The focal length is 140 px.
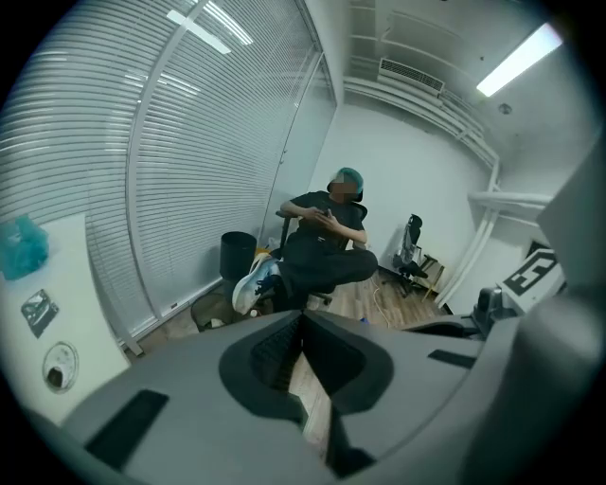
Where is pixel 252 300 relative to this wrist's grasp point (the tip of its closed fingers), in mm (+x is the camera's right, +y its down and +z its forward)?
(-194, 169, 386)

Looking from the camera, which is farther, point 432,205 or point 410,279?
point 410,279

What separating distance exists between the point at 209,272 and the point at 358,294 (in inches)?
61.46

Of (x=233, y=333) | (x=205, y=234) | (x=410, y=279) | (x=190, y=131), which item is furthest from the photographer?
(x=410, y=279)

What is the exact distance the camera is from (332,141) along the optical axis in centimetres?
195.7

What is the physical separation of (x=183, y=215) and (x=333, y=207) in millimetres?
988

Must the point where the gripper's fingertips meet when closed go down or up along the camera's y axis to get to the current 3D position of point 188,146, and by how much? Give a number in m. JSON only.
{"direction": "up", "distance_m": 0.478}

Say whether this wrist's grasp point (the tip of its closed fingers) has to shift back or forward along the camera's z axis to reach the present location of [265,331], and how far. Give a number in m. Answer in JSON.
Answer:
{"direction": "back", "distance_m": 0.040}

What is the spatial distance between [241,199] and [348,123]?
2132mm

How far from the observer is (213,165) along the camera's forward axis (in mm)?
636

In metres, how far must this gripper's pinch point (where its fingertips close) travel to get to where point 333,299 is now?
1.42

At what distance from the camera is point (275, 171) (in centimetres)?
119.4

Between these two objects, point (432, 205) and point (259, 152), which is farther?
point (432, 205)

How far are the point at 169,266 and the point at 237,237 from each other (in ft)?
1.47

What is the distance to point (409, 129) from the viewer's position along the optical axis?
1.59m

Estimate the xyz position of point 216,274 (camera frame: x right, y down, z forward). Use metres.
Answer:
(-0.689, 0.263, 1.033)

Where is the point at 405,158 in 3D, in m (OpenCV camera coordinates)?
(1.620, -1.299, 1.752)

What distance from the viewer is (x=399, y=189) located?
191.9cm

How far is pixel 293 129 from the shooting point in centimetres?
109.9

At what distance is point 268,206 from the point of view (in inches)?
53.64

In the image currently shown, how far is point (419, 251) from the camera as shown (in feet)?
6.67

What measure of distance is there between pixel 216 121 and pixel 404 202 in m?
2.50

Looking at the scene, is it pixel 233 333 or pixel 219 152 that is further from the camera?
pixel 219 152

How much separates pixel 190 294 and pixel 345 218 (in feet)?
4.15

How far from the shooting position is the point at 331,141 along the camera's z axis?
196.2 cm

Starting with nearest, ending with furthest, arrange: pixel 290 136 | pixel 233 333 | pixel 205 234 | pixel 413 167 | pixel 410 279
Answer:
1. pixel 233 333
2. pixel 205 234
3. pixel 290 136
4. pixel 413 167
5. pixel 410 279

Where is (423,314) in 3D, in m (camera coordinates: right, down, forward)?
(1.742, 1.039, 1.541)
